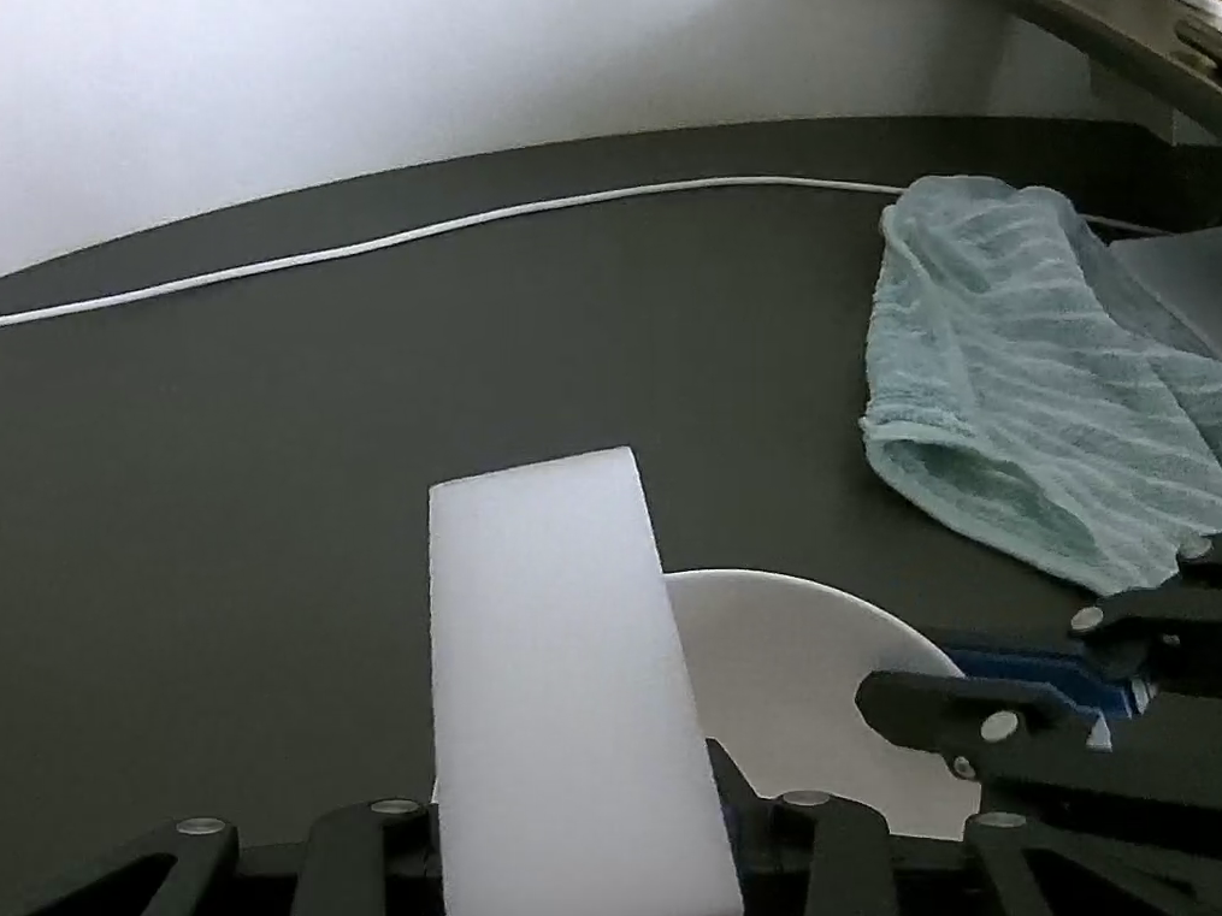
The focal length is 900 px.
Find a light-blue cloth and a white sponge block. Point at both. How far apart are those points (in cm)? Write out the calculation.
Light-blue cloth: pixel (1048, 409), depth ≈ 30.6 cm
White sponge block: pixel (585, 850), depth ≈ 9.2 cm
Gap across the image ≈ 19.1 cm
Depth gap = 30.6 − 9.2 = 21.4 cm
Straight-line distance = √(gap across the image² + depth gap²) = √(19.1² + 21.4²) = 28.7 cm
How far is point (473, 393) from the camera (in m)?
0.298
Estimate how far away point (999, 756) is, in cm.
13.8
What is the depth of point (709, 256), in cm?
36.0
